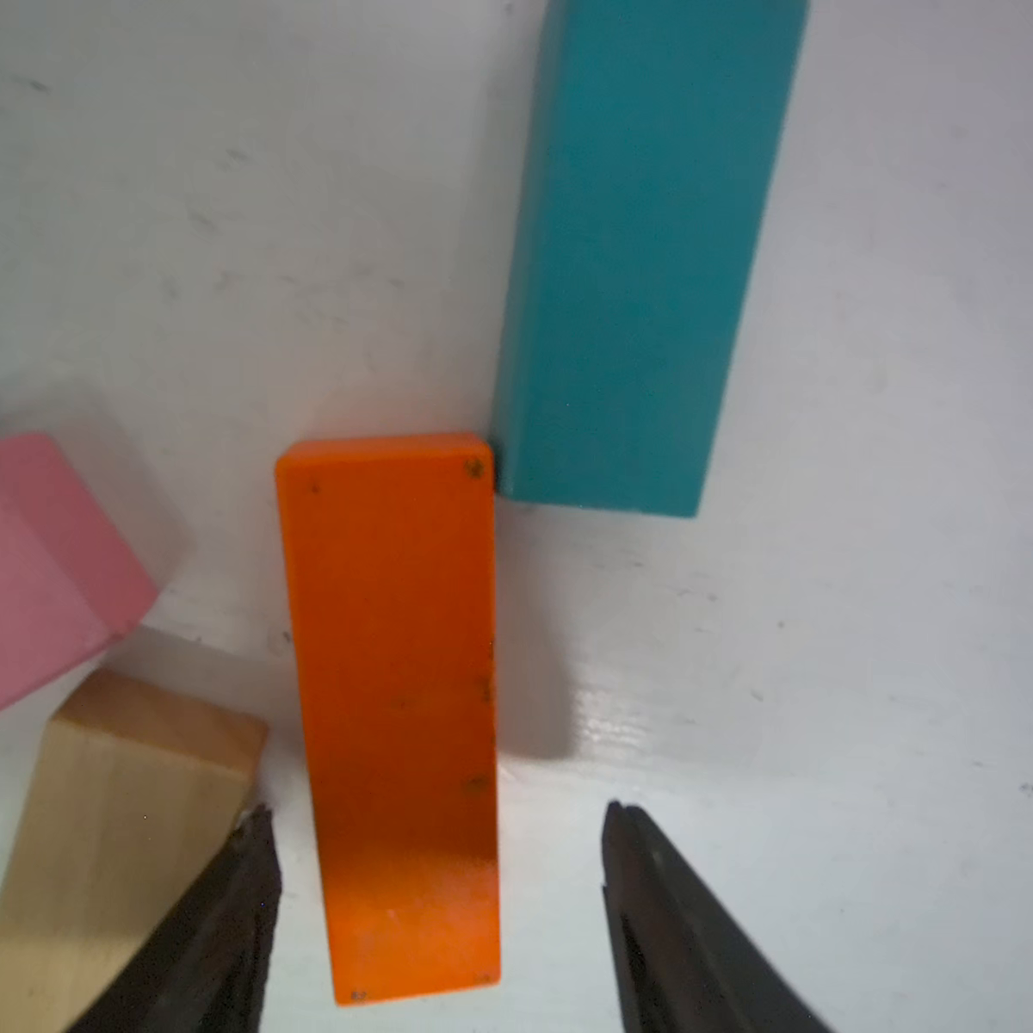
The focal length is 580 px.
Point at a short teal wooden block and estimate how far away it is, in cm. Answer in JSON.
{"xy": [663, 83], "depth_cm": 7.0}
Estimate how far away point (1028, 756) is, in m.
0.116
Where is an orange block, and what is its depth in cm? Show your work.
Position in the image: (387, 504)
Opposite edges: (304, 724), (494, 713)
Size in pixels = sqrt((494 - 304)**2 + (724 - 713)**2) = 190 px
Physical size ~ 2.7 cm
Depth = focal length * physical size / size in pixels = 580 * 2.7 / 190 = 8.2 cm
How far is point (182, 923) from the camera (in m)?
0.070
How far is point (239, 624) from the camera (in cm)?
9.4
